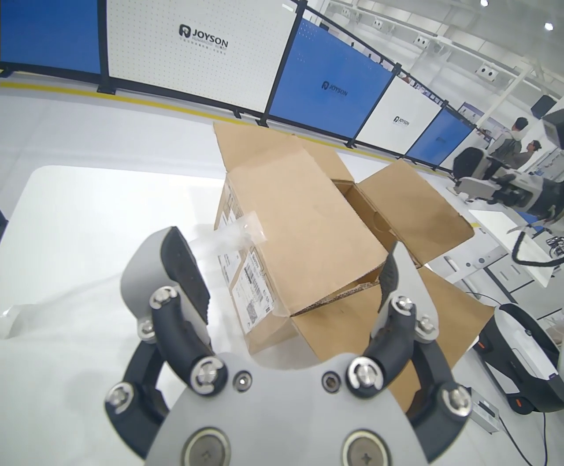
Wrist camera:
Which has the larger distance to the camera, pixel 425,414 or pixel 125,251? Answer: Pixel 125,251, it's more distant.
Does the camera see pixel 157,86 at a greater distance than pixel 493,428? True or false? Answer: true
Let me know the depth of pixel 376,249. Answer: Roughly 21.5 cm.
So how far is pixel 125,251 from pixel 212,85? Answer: ~224.4 cm
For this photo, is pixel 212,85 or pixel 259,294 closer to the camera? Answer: Pixel 259,294 is the nearer one.
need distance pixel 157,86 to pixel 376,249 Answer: Somewhere around 241.6 cm.
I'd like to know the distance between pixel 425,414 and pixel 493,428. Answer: About 185.0 cm.
